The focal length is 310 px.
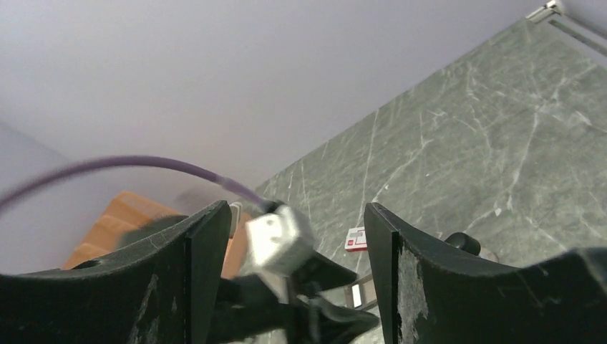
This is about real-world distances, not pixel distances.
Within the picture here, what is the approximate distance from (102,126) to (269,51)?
0.512 meters

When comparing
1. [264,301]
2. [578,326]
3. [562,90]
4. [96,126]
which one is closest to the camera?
[578,326]

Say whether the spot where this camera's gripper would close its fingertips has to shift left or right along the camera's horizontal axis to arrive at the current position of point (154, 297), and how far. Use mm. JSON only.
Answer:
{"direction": "left", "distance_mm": 33}

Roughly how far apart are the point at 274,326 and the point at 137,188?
0.874 metres

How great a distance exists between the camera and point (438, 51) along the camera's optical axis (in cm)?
64.6

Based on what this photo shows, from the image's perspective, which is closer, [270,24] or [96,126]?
[270,24]

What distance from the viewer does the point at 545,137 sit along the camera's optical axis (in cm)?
41.0

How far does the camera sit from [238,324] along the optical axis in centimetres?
27.0

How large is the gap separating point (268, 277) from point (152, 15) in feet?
2.010

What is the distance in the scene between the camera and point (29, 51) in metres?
0.688

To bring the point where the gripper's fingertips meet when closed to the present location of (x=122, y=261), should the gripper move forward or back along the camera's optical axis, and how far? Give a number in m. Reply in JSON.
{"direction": "back", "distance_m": 0.071}

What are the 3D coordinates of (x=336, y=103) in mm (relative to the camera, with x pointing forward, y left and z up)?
(740, -64, 159)

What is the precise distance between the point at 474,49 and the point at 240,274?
696mm

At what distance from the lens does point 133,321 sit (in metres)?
0.068

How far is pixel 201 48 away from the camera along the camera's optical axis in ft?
2.187

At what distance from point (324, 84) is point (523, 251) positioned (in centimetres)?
50.8

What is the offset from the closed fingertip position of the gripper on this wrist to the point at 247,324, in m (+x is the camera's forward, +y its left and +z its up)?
(0.122, 0.049, -0.116)

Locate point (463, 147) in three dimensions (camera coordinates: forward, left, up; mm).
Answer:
(493, -246, 36)

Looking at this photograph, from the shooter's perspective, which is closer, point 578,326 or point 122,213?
point 578,326

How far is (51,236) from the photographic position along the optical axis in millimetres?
793

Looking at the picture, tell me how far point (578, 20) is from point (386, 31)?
310mm

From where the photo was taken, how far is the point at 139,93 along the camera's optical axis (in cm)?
74.9

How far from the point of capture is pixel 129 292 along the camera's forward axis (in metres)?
0.067

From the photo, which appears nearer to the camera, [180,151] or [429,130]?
[429,130]

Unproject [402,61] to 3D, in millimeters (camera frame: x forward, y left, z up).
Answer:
(664, -200, 234)

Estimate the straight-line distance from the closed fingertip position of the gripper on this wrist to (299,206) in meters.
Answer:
0.567

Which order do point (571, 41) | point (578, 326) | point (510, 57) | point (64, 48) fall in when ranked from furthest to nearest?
point (64, 48)
point (510, 57)
point (571, 41)
point (578, 326)
